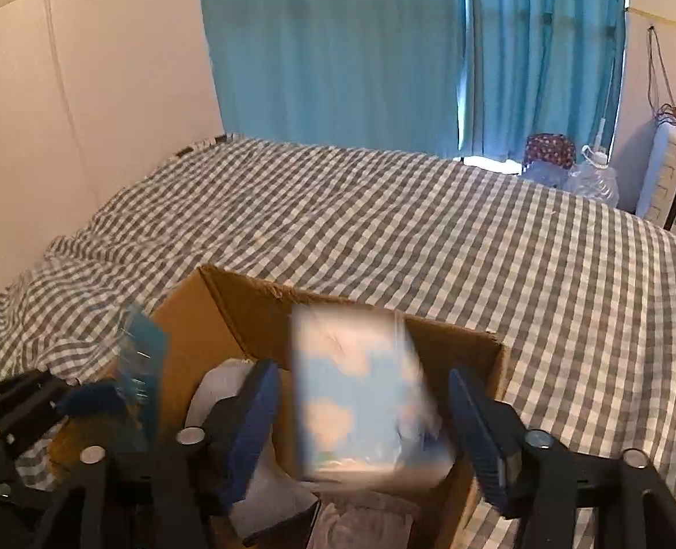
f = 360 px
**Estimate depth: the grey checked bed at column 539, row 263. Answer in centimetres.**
31.6

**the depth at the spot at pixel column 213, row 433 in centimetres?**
7.6

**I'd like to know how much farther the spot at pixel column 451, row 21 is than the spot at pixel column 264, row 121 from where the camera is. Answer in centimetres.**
57.3

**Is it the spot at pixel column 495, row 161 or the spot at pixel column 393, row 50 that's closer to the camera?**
spot at pixel column 393, row 50

